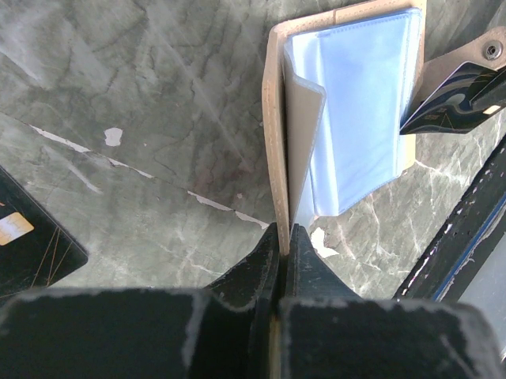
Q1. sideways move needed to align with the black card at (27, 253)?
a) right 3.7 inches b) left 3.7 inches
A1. b

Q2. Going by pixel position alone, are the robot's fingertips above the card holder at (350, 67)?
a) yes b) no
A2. b

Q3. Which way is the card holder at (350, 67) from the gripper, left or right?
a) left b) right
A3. b

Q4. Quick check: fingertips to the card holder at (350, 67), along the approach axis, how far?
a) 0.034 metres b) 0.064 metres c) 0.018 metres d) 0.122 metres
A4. b

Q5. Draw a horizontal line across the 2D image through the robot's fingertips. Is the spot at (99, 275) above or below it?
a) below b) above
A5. a

